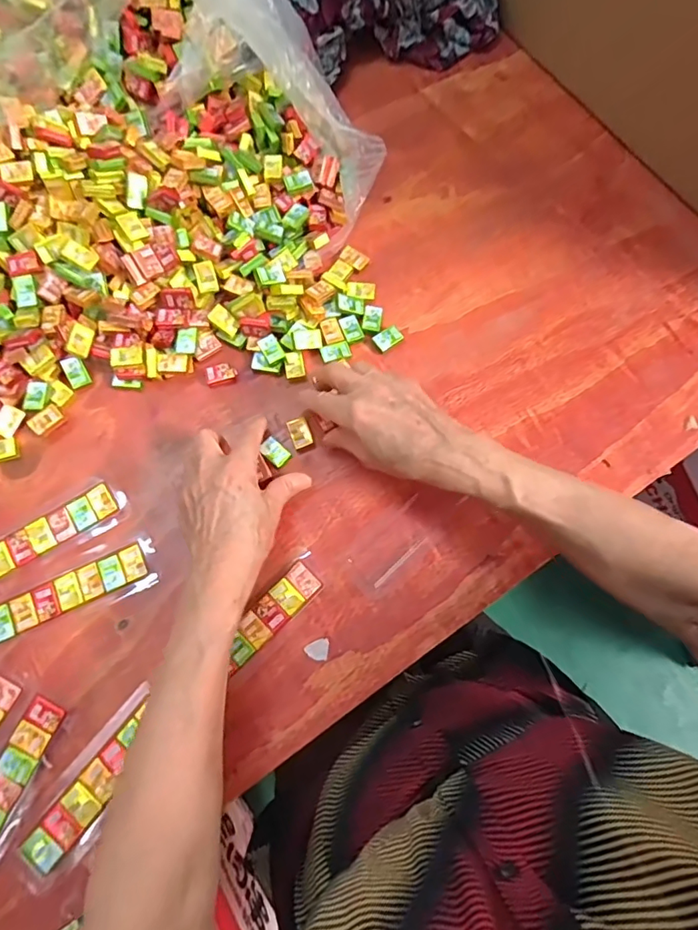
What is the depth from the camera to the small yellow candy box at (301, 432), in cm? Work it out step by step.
Opposite edges: (294, 418), (305, 448)
Physical size across the line of sight ~ 2.7 cm
Size in the image = sqrt((305 - 294)**2 + (448 - 418)**2) = 32 px
Focal length ~ 500 px
Depth = focal length * physical size / size in the image = 500 * 2.7 / 32 = 42.2 cm
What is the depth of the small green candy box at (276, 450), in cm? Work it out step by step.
Opposite edges: (263, 442), (287, 464)
Physical size across the line of sight ~ 2.7 cm
Size in the image = sqrt((287 - 263)**2 + (464 - 442)**2) = 33 px
Depth = focal length * physical size / size in the image = 500 * 2.7 / 33 = 40.9 cm
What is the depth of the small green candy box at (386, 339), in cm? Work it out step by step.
Opposite edges: (375, 347), (400, 331)
Physical size across the line of sight ~ 2.7 cm
Size in the image = sqrt((400 - 375)**2 + (347 - 331)**2) = 30 px
Depth = focal length * physical size / size in the image = 500 * 2.7 / 30 = 45.0 cm
